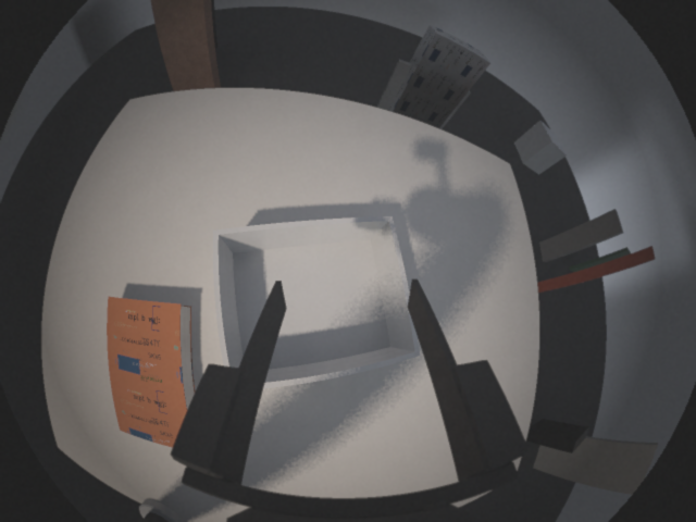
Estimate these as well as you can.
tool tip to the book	10.7in.
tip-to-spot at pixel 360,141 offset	1.1in right, 3.4in up and 13.4in forward.
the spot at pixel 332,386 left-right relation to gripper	Left.
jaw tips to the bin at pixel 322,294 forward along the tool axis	5.6in.
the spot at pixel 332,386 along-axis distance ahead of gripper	2.5in.
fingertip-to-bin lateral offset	1.2in left.
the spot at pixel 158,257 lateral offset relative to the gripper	10.5in left.
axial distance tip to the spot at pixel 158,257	5.1in.
